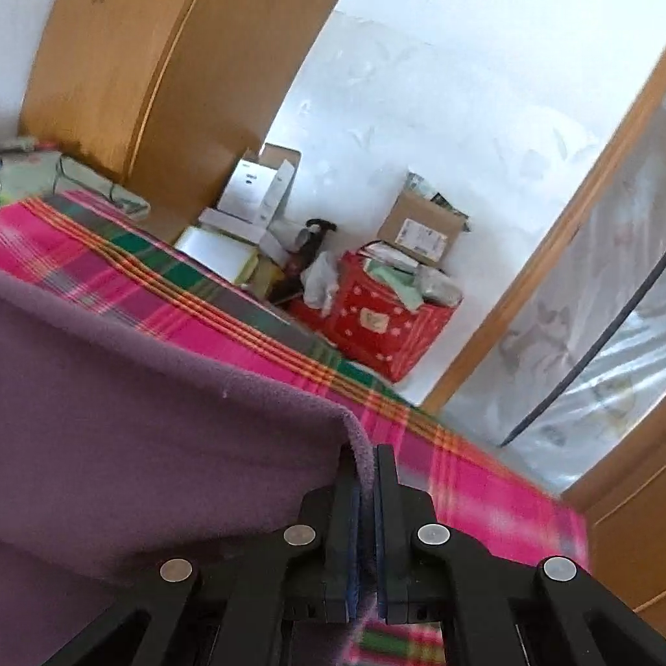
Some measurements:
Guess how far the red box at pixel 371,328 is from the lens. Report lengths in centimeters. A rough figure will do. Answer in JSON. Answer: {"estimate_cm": 103}
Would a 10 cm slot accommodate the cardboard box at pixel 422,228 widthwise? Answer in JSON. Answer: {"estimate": false}
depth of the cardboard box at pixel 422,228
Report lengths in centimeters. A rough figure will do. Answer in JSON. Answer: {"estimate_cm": 103}
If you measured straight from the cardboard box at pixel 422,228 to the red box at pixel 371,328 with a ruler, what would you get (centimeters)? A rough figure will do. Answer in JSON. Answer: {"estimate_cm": 30}
